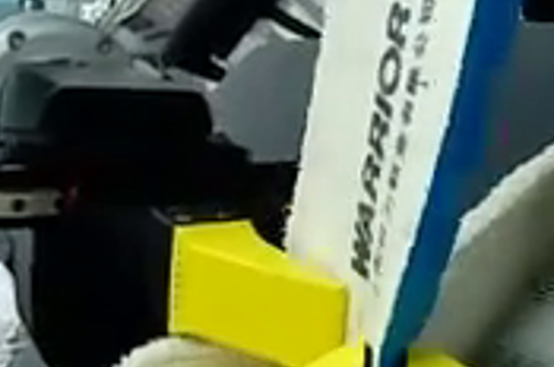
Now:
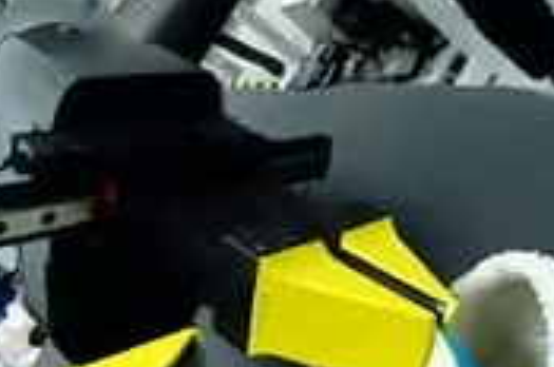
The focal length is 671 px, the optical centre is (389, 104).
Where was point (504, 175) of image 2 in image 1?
out of view
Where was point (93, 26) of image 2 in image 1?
moved
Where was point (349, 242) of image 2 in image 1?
moved
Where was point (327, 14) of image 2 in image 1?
out of view
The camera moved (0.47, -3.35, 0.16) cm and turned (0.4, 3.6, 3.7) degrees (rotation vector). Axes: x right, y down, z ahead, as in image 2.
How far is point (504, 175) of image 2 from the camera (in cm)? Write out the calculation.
Match in image 1: out of view, so can't triangulate
Estimated depth ≈ 26.7 cm
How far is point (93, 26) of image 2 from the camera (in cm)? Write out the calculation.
Match in image 1: it moved, so can't triangulate
Estimated depth ≈ 24.2 cm
